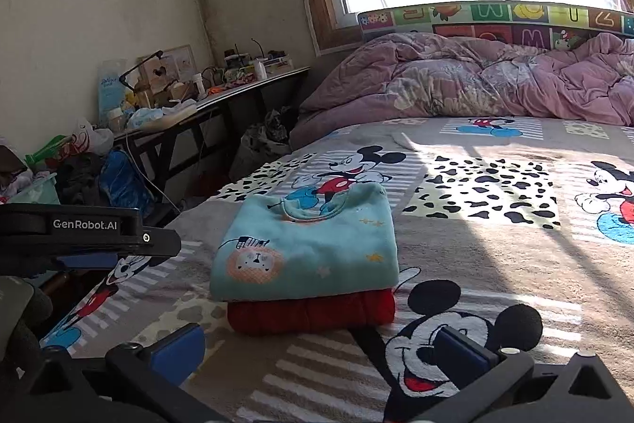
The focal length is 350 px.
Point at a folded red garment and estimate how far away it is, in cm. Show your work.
Location: (310, 312)
Endpoints: (229, 322), (394, 306)
Span in pixels = √((394 − 229)² + (322 − 306)²) = 166 px
Real span ≈ 18.7 cm
Distance = focal length × real span ÷ span in pixels = 350 × 18.7 ÷ 166 = 39.4 cm
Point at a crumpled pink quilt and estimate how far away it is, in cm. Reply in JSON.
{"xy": [513, 76], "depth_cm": 97.7}
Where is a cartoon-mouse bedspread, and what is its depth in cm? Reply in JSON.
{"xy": [513, 265], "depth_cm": 40.1}
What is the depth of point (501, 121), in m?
0.923
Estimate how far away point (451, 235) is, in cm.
49.4
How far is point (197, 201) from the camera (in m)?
1.716
